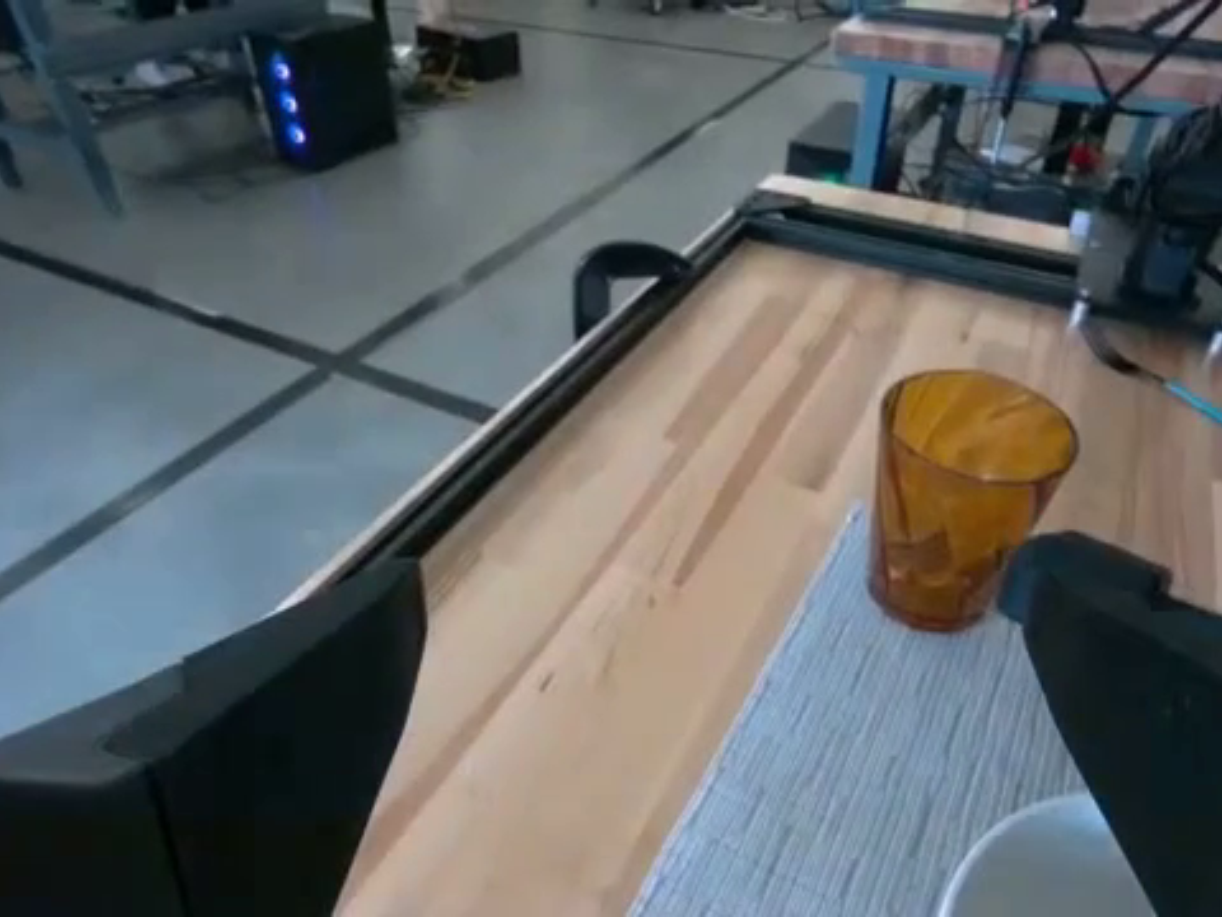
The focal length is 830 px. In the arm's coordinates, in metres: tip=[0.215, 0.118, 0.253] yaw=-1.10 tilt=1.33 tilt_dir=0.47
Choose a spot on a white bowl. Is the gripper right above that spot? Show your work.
White bowl: pixel (1045, 867)
Spot straight below the gripper: below the picture
Gap right in the picture ≈ 0.125 m
Gap up in the picture ≈ 0.085 m
Picture right, in the arm's axes = (cos(yaw), sin(yaw)) = (cos(-1.10), sin(-1.10)) = (0.454, -0.891)
Picture up, in the arm's axes = (-sin(yaw), cos(yaw)) = (0.891, 0.454)
Move = gap right · picture right + gap up · picture up = 0.125 · (0.454, -0.891) + 0.085 · (0.891, 0.454) = (0.132, -0.073) m
New position = tip + move = (0.215, 0.118) + (0.132, -0.073) = (0.347, 0.045) m
Distance to move = √(0.132² + (-0.073)²) = 0.151 m
Lined up (within 0.02 m)? 0.151 ≥ 0.02, so no
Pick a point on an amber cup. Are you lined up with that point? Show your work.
Amber cup: pixel (976, 447)
Spot straight below the gripper: below the picture
Gap right in the picture ≈ 0.153 m
Gap up in the picture ≈ 0.290 m
Picture right, in the arm's axes = (cos(yaw), sin(yaw)) = (cos(-1.10), sin(-1.10)) = (0.454, -0.891)
Picture up, in the arm's axes = (-sin(yaw), cos(yaw)) = (0.891, 0.454)
Move = gap right · picture right + gap up · picture up = 0.153 · (0.454, -0.891) + 0.290 · (0.891, 0.454) = (0.328, -0.005) m
New position = tip + move = (0.215, 0.118) + (0.328, -0.005) = (0.543, 0.113) m
Distance to move = √(0.328² + (-0.005)²) = 0.328 m
Lined up (within 0.02 m)? 0.328 ≥ 0.02, so no
